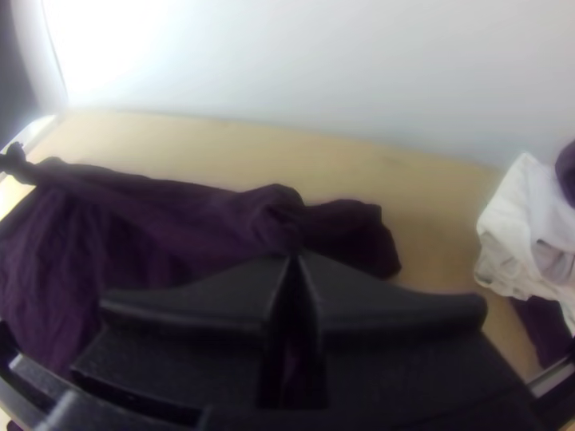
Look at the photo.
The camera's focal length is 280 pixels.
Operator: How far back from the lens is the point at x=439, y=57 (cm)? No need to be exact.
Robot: 34 centimeters
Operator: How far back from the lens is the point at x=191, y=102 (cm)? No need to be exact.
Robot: 58 centimeters
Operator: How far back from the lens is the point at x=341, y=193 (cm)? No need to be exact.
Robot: 33 centimeters
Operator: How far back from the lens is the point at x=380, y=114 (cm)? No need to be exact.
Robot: 45 centimeters
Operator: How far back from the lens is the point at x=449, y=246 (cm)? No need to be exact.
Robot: 27 centimeters
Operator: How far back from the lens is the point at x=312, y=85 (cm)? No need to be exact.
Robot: 45 centimeters
